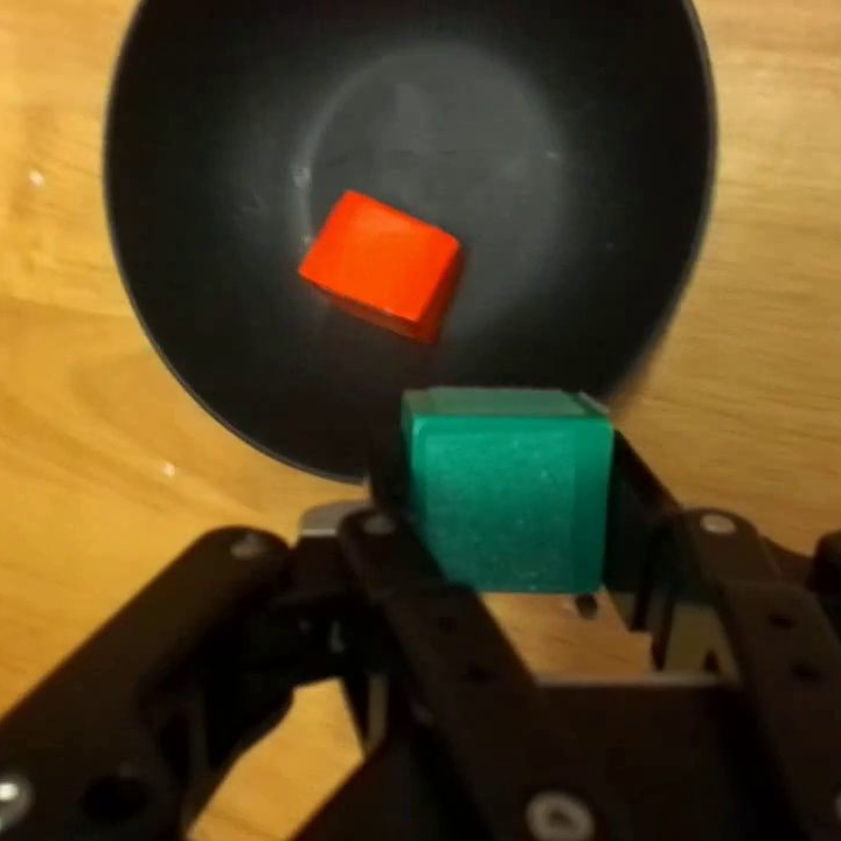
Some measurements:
Calling sorted(objects, key=lambda o: o.y) on pixel coordinates with y pointing down, which is last, the orange block at column 383, row 258 or the green block at column 508, row 447?
Answer:
the green block
Suppose a radar at the camera lens pinged once. Would the echo off the green block at column 508, row 447 arrive before the echo off the orange block at column 383, row 258?
Answer:
yes
If they were exactly equal in size, which would fill less of the frame: the green block at column 508, row 447 or the orange block at column 383, row 258?
Answer:
the orange block
